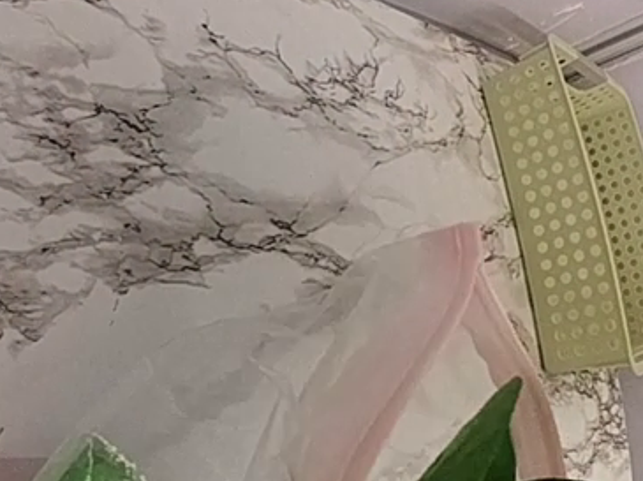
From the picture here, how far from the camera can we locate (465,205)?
0.449 m

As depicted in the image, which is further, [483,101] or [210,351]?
[483,101]

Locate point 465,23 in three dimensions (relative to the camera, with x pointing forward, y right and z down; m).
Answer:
(0.532, 0.136, -0.208)

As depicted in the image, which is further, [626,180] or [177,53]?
[626,180]

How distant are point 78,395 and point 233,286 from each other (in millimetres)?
96

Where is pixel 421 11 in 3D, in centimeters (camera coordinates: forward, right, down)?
(49.4, 8.8, -20.2)

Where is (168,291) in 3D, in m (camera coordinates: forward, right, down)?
(0.266, -0.070, 0.023)

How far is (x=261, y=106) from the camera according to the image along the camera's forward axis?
0.335 m

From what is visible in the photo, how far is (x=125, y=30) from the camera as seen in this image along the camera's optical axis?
0.942 ft

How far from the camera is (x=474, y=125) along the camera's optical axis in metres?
0.495

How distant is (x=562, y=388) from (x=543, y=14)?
36.3 centimetres

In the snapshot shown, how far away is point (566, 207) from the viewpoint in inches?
17.91

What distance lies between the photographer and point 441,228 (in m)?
0.420

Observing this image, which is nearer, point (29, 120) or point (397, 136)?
point (29, 120)

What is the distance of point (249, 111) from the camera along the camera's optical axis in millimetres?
328

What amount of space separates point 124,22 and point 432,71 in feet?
0.886

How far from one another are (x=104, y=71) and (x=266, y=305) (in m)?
0.144

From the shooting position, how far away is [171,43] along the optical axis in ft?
0.998

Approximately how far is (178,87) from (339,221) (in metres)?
0.121

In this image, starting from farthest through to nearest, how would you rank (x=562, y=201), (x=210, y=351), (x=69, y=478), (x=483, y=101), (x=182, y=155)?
(x=483, y=101), (x=562, y=201), (x=182, y=155), (x=210, y=351), (x=69, y=478)

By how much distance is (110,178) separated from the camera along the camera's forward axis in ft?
0.855

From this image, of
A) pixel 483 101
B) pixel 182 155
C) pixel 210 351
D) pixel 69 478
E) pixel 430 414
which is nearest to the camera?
pixel 69 478

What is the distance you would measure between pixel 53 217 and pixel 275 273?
119mm
